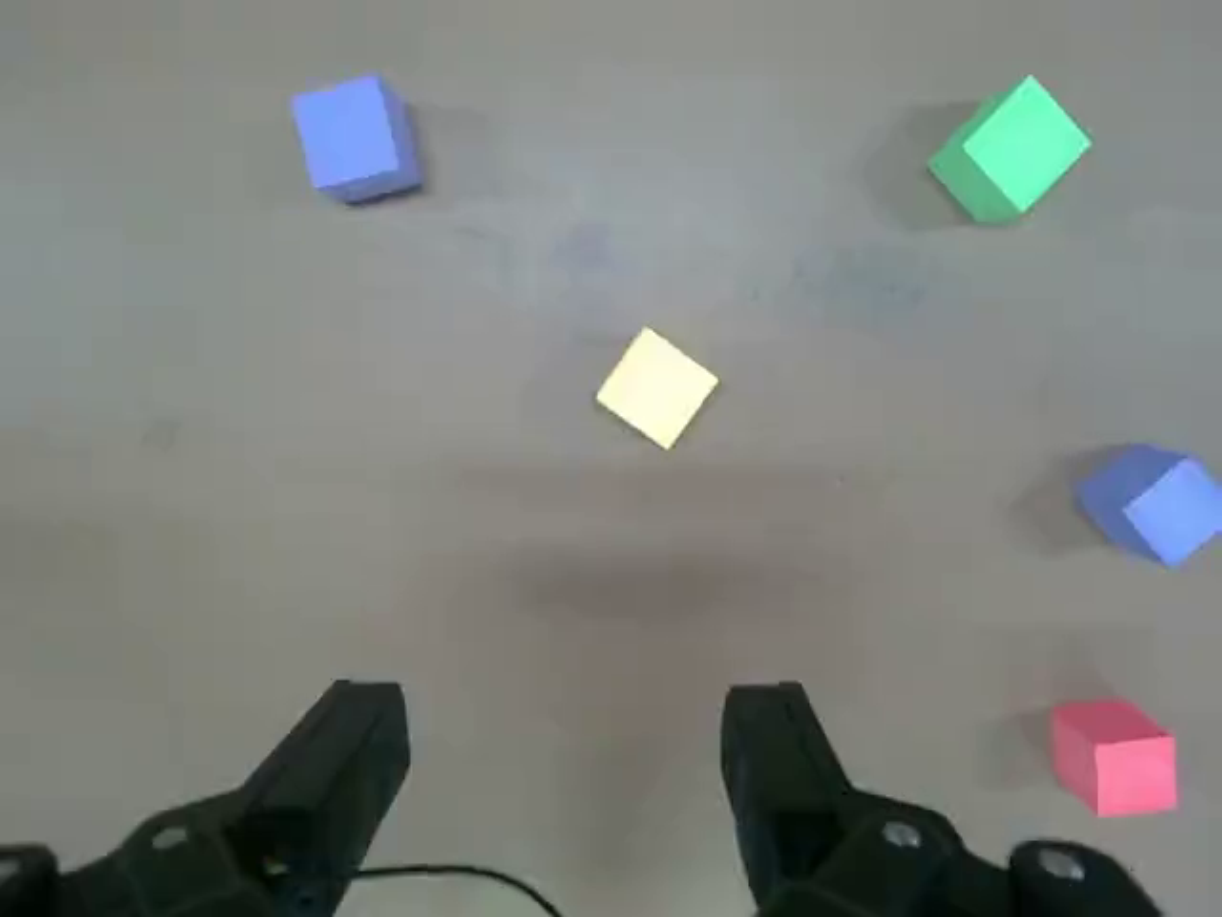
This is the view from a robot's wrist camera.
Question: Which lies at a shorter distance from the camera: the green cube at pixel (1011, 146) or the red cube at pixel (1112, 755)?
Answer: the green cube

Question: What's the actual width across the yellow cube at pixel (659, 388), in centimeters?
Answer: 6.5 cm

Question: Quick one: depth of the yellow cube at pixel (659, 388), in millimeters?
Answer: 502 mm

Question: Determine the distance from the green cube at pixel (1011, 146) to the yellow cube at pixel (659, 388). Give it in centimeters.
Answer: 28.1 cm

